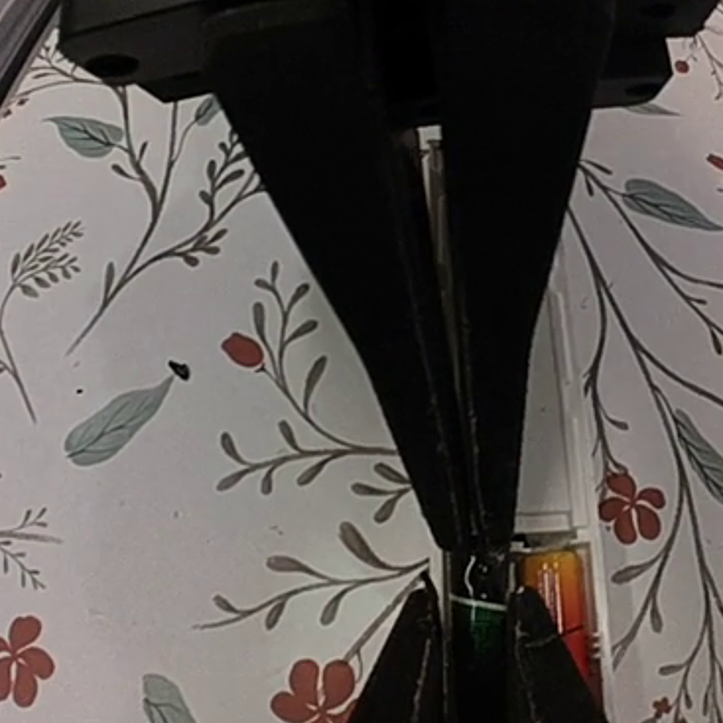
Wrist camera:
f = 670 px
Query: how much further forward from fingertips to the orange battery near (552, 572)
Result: Something like 0.3 inches.
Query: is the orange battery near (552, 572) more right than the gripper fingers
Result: yes
